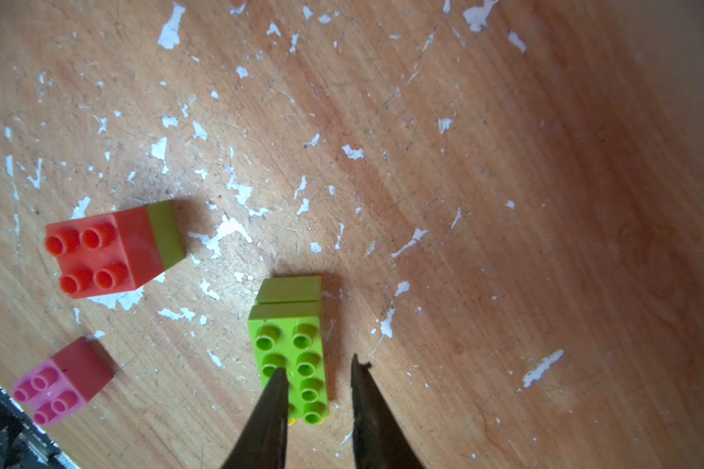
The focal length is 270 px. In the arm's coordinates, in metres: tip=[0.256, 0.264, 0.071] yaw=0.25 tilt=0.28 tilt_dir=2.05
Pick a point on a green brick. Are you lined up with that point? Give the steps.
Green brick: at (293, 359)
Going straight down, the gripper lands at: (326, 338)
Gap right in the image ≈ -0.015 m
Gap up in the image ≈ -0.010 m
Image right, in the arm's axes = (cos(yaw), sin(yaw)) = (cos(0.25), sin(0.25)) = (0.969, 0.247)
Image up, in the arm's axes = (-sin(yaw), cos(yaw)) = (-0.247, 0.969)
Move = gap right × image right + gap up × image up = -0.015 × (0.969, 0.247) + (-0.010) × (-0.247, 0.969) = (-0.012, -0.013) m
Goal = tip + move = (0.256, 0.264) + (-0.012, -0.013) = (0.244, 0.251) m
Length of the move = √((-0.012)² + (-0.013)²) = 0.018 m
Lined up (within 0.02 m)? 0.018 < 0.02, so yes
